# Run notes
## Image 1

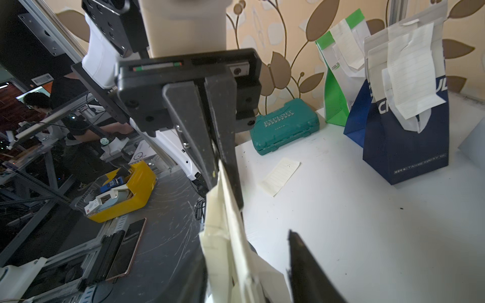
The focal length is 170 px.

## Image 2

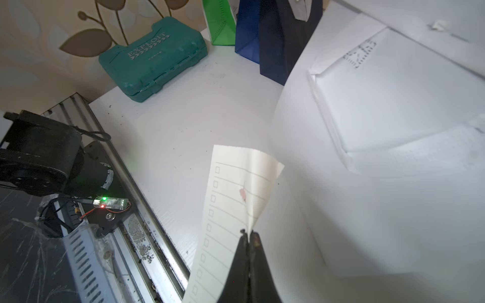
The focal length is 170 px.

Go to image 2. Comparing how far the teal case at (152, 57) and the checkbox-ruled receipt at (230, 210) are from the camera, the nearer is the checkbox-ruled receipt.
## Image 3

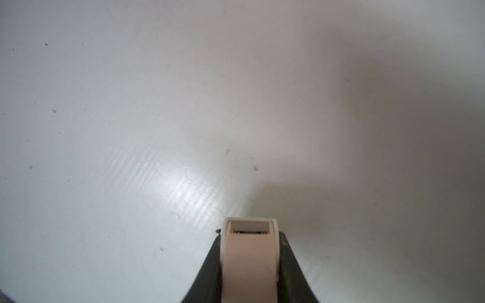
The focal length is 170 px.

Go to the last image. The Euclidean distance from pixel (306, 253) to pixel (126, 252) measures 13 cm.
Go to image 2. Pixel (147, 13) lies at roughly 50 cm from the camera.
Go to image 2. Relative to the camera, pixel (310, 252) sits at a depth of 25 cm.
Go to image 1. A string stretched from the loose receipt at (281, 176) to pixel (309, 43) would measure 46 cm.
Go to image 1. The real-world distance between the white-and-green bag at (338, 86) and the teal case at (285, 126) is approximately 20 cm.
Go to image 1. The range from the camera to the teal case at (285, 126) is 61 cm.
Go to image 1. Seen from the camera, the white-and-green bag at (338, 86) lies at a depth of 51 cm.
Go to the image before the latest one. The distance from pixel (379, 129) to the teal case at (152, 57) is 51 cm.
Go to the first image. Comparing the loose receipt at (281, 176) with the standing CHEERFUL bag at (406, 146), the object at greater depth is the loose receipt.
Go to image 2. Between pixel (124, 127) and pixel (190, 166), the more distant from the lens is pixel (124, 127).
